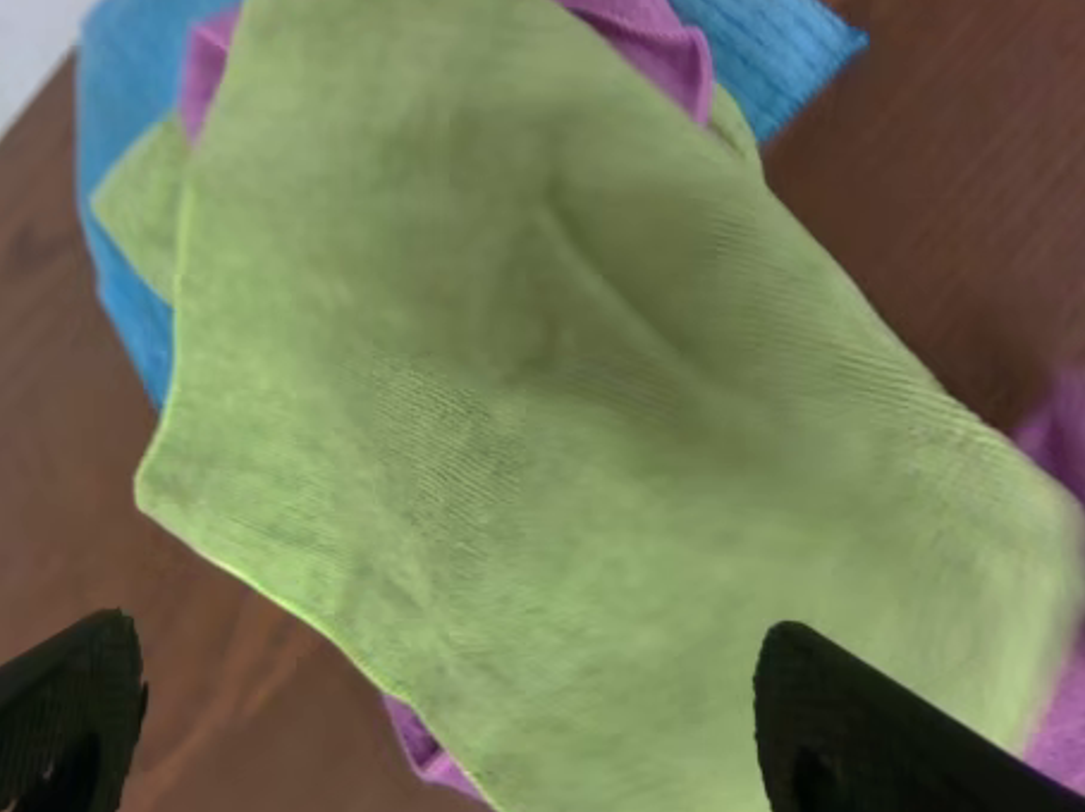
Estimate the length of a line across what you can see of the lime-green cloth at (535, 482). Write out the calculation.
Physical size ≈ 19.6 cm
Opposite edges: (370, 676), (777, 200)
Size in pixels = √((777 - 370)² + (676 - 200)²) = 626 px
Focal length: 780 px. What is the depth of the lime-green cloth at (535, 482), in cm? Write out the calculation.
Depth = focal length · physical size / size in pixels = 780 · 19.6 / 626 = 24.4 cm
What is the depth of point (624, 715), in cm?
22.4
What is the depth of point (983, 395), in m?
0.231
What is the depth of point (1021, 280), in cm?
23.4
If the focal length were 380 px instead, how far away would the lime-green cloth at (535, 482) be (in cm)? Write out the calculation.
Depth = focal length · physical size / size in pixels = 380 · 19.6 / 626 = 11.9 cm
